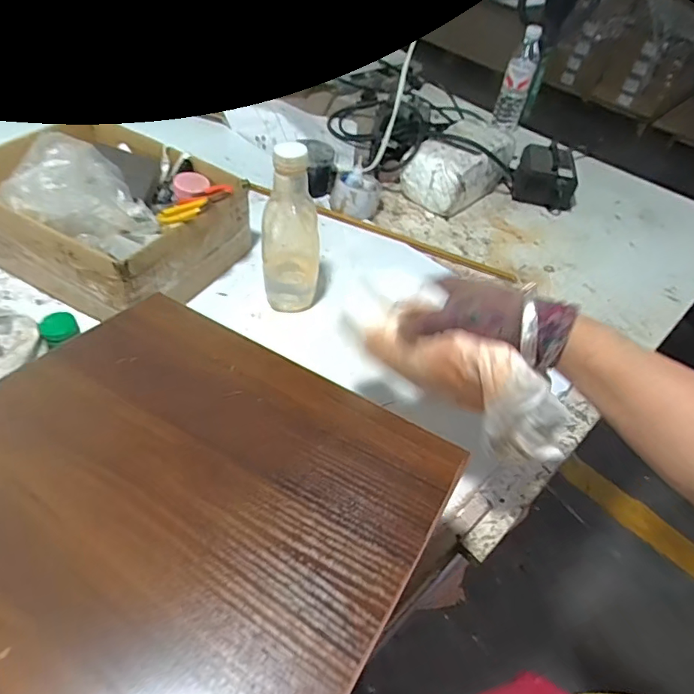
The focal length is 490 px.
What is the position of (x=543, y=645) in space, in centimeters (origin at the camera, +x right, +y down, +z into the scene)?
(55.2, 84.0, 138.9)

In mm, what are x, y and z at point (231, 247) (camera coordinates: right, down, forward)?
(-174, -150, 743)

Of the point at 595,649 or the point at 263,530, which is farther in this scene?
the point at 595,649

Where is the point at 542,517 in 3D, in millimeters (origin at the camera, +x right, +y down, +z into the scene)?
(578, 503, 1459)

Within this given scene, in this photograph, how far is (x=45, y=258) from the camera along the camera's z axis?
62.3cm

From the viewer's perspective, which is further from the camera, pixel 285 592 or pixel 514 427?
pixel 514 427

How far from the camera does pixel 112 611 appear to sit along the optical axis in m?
0.275

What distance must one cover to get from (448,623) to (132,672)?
49.14 inches

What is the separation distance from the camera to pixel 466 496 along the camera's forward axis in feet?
1.755

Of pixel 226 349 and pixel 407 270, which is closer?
pixel 226 349

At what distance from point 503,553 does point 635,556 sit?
0.348 metres

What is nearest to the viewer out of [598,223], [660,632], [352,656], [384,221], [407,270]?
[352,656]

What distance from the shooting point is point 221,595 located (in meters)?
0.288

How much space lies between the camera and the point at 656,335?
0.798 meters

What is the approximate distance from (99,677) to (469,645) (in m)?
1.278

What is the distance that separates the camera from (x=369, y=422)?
0.406m

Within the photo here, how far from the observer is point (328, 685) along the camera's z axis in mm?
259

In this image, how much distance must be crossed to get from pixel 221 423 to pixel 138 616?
0.144 metres

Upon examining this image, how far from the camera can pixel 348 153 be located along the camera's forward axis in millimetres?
1041

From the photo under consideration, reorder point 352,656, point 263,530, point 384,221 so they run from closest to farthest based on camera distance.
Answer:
point 352,656
point 263,530
point 384,221

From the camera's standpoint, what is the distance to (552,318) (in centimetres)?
38.6

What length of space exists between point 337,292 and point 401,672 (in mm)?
1088

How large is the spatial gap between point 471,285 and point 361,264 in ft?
1.401
